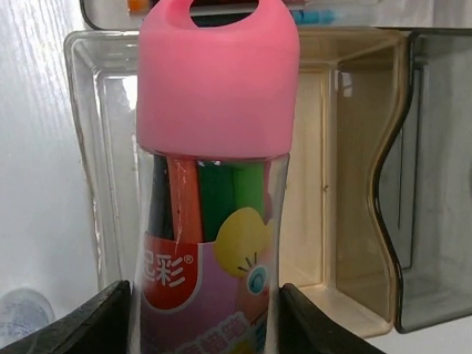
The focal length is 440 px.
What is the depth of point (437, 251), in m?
0.30
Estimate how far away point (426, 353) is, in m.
0.34
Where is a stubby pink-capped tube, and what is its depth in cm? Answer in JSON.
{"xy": [216, 93], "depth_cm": 9.6}
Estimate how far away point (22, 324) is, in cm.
20.6
